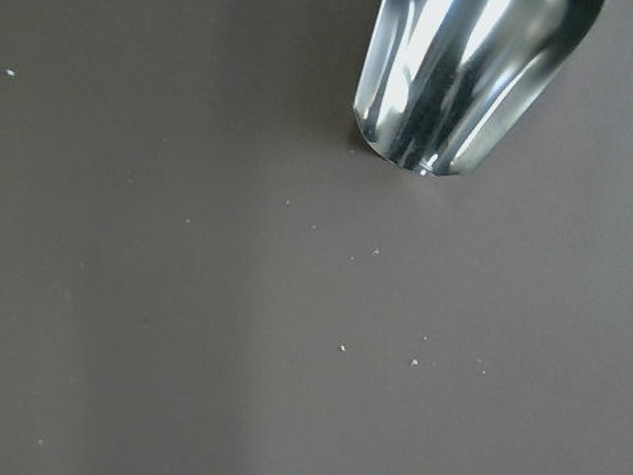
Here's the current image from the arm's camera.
Length of the straight line joining the surface at 228,474 and the surface at 479,284?
(A) 17 cm (B) 9 cm (C) 4 cm
(A)
What's the camera's distance to the surface at 228,474?
(A) 19 cm (B) 34 cm (C) 60 cm (D) 105 cm
(B)
Can you estimate how far the surface at 613,254 is from the surface at 572,202?
(A) 4 cm (B) 5 cm (C) 8 cm (D) 12 cm
(A)
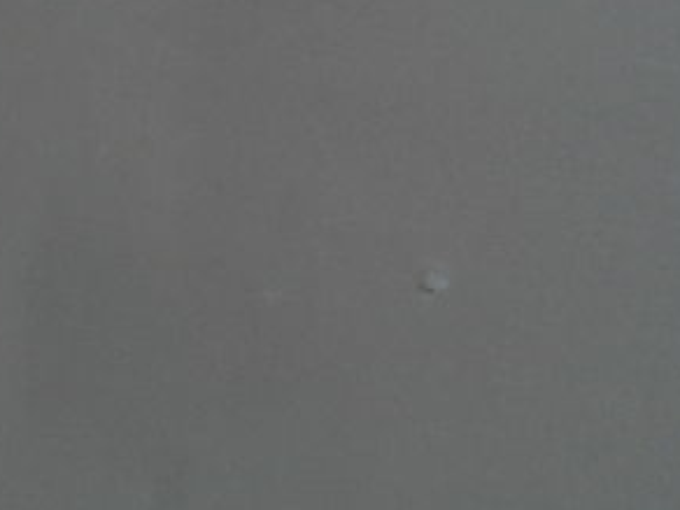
Length of the straight line joining the surface at 643,29 and the surface at 364,341?
(A) 9 cm (B) 16 cm
(A)
What's the camera's distance to the surface at 8,203?
(A) 9 cm (B) 24 cm (C) 12 cm (D) 17 cm
(B)
Can you estimate how far the surface at 511,215 is from the surface at 80,115?
(A) 6 cm (B) 10 cm (C) 4 cm
(B)
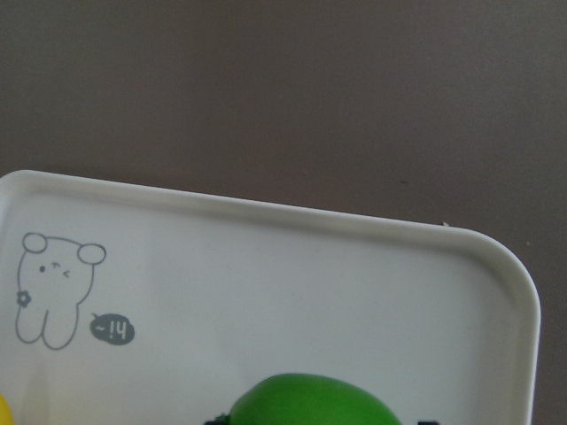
Length of the straight line joining the surface at 456,109 and the surface at 406,78?
(A) 2 cm (B) 3 cm (C) 5 cm (D) 9 cm
(B)
What's the camera's distance to the surface at 431,310?
(A) 11 cm (B) 6 cm (C) 19 cm
(C)
Can you estimate how far the surface at 431,310 is from the surface at 436,386? A rough figure will do.
3 cm
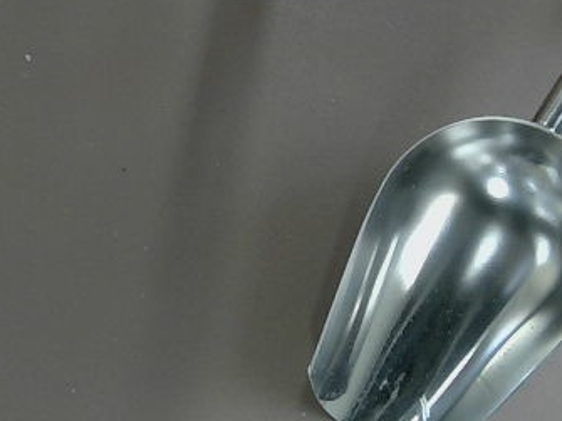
Length of the straight line joining the surface at 57,133 and the surface at 150,296?
(A) 8 cm (B) 14 cm
(A)
What's the camera's distance to the surface at 302,118?
(A) 35 cm (B) 20 cm
(A)
Can you estimate how far the surface at 269,254 is from the surface at 302,118?
(A) 11 cm (B) 3 cm (C) 6 cm
(C)
